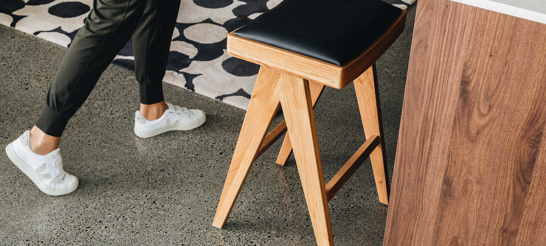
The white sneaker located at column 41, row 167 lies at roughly 221 cm from the camera.
